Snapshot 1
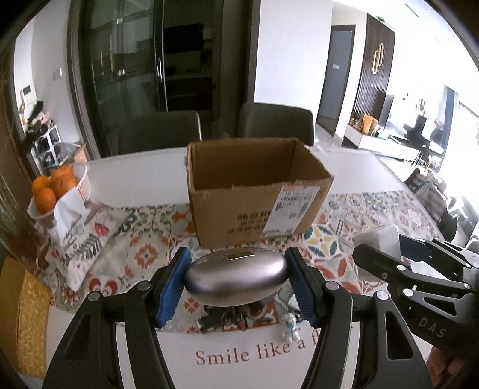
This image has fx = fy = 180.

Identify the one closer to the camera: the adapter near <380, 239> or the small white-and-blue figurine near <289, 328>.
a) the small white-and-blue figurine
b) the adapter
b) the adapter
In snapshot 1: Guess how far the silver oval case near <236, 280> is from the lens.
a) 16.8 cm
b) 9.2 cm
b) 9.2 cm
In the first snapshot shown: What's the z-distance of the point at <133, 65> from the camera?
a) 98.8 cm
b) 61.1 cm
a) 98.8 cm
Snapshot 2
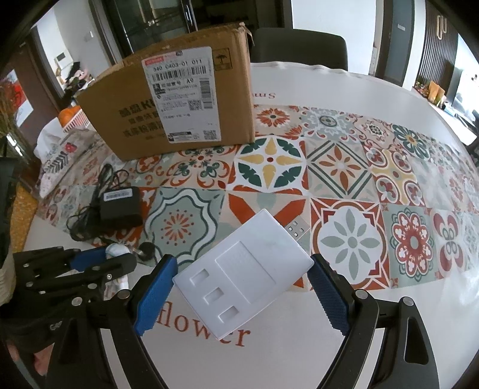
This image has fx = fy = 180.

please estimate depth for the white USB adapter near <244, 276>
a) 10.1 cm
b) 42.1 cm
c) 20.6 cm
a) 10.1 cm
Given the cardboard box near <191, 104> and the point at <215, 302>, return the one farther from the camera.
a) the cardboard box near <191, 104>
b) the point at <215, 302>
a) the cardboard box near <191, 104>
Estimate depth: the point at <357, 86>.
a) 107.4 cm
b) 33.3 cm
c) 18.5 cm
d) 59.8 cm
b) 33.3 cm
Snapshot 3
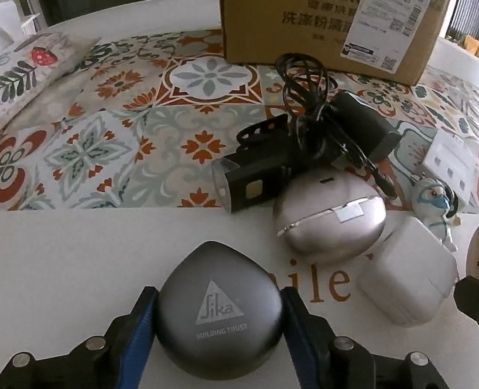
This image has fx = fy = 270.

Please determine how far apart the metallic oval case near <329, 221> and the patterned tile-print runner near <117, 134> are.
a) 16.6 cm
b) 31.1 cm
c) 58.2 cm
a) 16.6 cm
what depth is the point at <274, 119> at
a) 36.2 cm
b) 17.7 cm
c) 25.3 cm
b) 17.7 cm
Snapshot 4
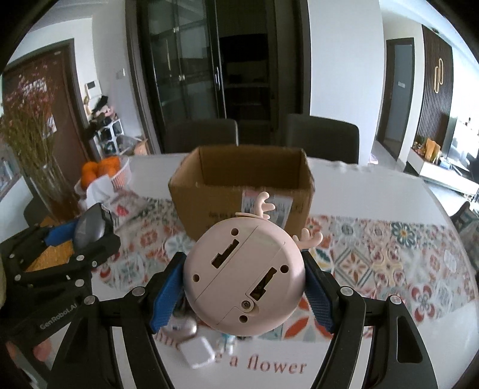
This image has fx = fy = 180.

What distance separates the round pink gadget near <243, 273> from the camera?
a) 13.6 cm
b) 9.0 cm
b) 9.0 cm
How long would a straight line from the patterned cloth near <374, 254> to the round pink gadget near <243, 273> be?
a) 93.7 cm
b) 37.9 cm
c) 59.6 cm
b) 37.9 cm
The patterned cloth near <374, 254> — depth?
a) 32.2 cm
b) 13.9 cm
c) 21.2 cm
a) 32.2 cm
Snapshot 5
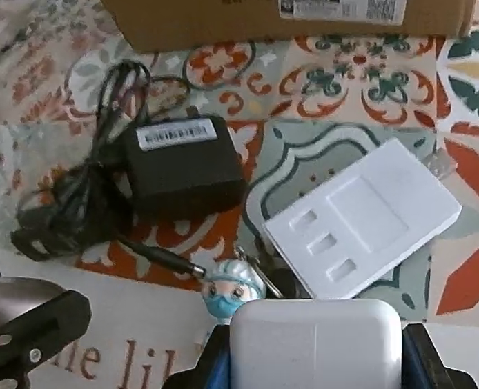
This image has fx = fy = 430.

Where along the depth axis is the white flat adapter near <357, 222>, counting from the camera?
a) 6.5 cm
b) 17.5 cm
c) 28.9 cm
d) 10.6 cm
b) 17.5 cm
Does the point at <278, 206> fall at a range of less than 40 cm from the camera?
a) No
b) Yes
b) Yes
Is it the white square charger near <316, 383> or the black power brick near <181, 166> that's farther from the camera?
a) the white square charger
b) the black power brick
b) the black power brick
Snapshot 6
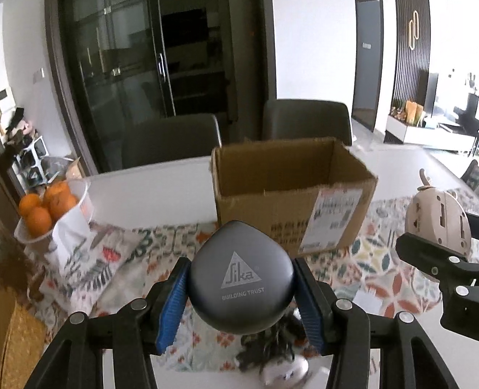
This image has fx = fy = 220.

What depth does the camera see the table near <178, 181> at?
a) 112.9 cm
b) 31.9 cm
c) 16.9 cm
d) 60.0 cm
d) 60.0 cm
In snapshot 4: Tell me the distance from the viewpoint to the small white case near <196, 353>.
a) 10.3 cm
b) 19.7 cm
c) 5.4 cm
b) 19.7 cm
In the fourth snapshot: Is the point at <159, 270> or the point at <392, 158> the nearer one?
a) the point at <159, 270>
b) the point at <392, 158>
a) the point at <159, 270>
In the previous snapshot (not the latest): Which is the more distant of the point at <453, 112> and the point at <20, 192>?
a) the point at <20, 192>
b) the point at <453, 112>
a) the point at <20, 192>
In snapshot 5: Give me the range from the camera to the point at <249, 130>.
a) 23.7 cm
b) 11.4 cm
a) 23.7 cm
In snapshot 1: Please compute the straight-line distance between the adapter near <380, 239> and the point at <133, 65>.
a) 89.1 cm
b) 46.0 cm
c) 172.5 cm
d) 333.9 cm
c) 172.5 cm
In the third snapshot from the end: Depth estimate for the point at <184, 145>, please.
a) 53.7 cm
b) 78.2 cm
b) 78.2 cm
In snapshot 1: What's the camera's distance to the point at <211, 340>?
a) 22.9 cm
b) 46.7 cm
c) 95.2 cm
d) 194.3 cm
a) 22.9 cm
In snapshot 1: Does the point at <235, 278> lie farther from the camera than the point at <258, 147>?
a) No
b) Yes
a) No
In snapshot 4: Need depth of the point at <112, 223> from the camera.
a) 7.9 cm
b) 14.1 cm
b) 14.1 cm
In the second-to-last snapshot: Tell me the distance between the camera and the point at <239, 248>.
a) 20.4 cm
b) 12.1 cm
a) 20.4 cm
